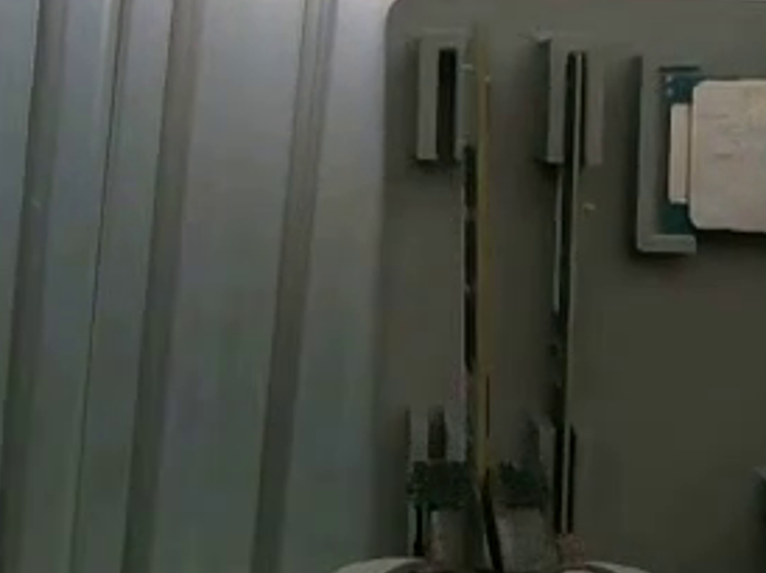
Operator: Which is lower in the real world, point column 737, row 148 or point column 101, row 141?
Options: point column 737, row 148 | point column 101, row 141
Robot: point column 101, row 141
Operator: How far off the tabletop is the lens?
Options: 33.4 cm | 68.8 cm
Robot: 33.4 cm
